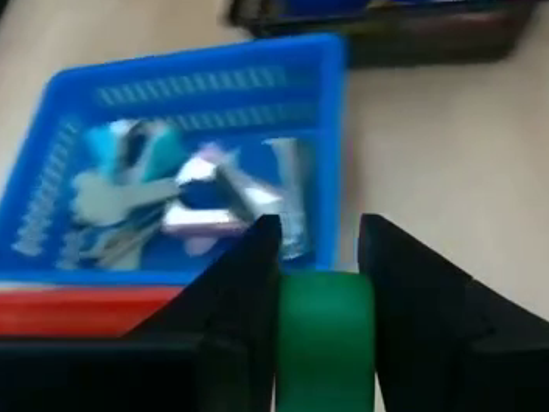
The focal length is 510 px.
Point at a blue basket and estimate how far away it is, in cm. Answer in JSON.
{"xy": [80, 160], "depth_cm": 26.5}
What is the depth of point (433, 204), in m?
0.228
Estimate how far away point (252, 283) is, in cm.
7.3
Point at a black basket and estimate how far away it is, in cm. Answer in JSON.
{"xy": [392, 20], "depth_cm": 24.0}
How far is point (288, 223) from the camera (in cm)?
22.2
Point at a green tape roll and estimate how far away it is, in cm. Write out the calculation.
Pixel: (322, 328)
Endpoints: (279, 347), (374, 347)
Apparent size = 374 − 279 = 95 px
Real size ≈ 1.6 cm
Depth = focal length × real size / apparent size = 510 × 1.6 / 95 = 8.6 cm
